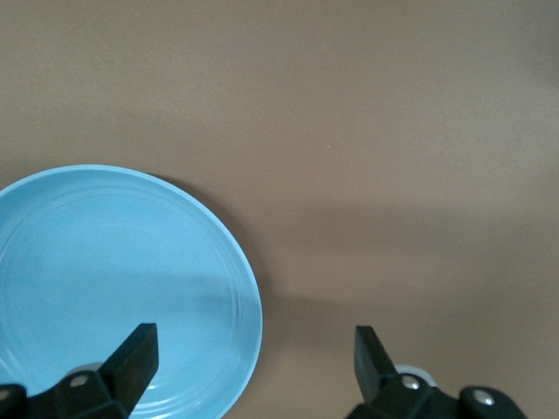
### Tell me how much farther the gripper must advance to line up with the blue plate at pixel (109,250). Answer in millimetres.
68 mm.

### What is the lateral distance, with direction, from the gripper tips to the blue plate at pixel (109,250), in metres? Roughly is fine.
Left: 0.11 m.

